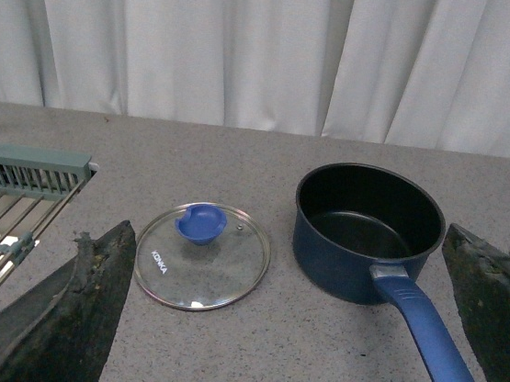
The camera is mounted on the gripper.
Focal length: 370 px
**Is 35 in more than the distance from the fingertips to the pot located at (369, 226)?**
yes

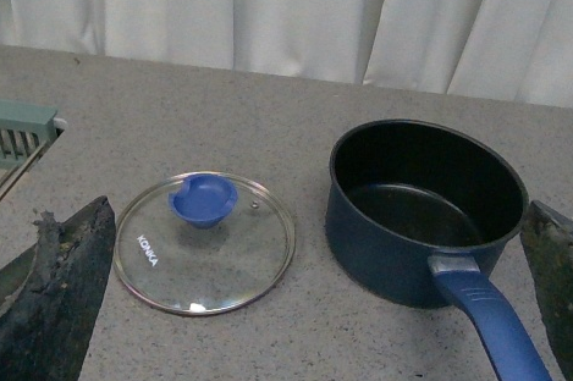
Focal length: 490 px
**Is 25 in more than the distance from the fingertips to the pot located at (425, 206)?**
yes

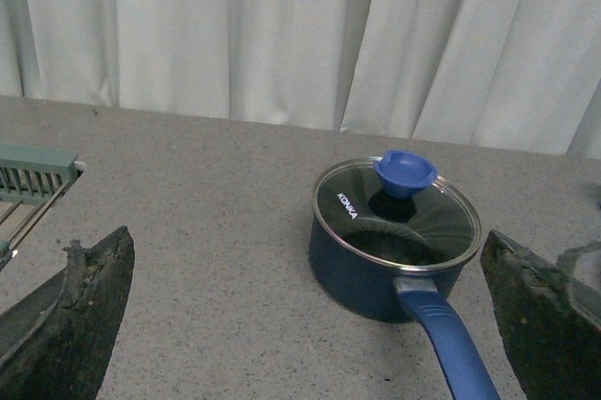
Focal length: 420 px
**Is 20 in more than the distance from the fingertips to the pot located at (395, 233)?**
yes

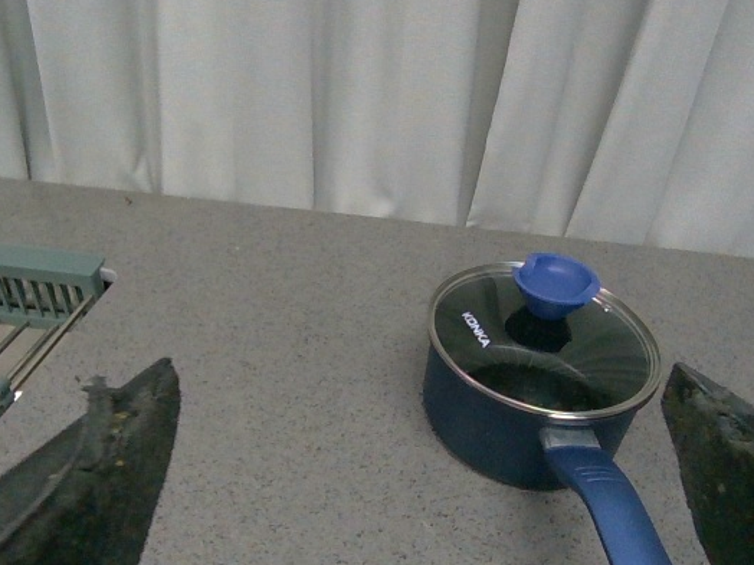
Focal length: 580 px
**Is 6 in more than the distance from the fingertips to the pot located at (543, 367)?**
no

